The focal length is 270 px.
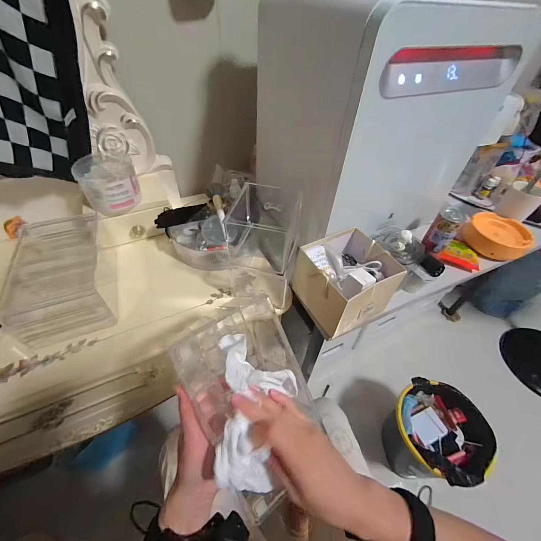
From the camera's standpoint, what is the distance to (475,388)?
138.8 centimetres

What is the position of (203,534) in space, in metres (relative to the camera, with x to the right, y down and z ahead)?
(-0.072, 0.281, 0.286)

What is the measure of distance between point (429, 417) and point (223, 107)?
3.635 feet

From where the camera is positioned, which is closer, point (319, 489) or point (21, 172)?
point (319, 489)

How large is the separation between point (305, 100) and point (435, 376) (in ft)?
5.035

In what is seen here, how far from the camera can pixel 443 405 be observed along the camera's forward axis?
2.883ft

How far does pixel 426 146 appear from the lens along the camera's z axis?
521 millimetres

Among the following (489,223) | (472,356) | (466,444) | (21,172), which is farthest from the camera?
(472,356)

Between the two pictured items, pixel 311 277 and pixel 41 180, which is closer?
pixel 311 277

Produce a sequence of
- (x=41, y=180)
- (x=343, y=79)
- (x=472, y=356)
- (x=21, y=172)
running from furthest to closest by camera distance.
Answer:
(x=472, y=356)
(x=41, y=180)
(x=21, y=172)
(x=343, y=79)

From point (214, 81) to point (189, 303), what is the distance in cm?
55.7

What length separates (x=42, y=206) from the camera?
0.612 m

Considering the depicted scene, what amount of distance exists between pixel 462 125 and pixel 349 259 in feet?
1.006

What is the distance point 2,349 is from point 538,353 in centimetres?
192.5

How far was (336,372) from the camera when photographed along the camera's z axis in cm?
113.0

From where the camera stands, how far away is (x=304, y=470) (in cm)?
25.9

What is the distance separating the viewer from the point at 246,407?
282 mm

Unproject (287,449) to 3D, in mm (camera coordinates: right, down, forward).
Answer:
(16, 173, 261)

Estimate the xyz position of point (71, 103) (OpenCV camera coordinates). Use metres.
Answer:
(-0.371, -0.312, 0.499)

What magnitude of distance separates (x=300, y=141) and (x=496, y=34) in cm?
31.3

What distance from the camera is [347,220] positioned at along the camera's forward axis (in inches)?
24.51

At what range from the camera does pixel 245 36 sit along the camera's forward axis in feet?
2.038

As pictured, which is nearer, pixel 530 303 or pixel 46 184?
pixel 46 184
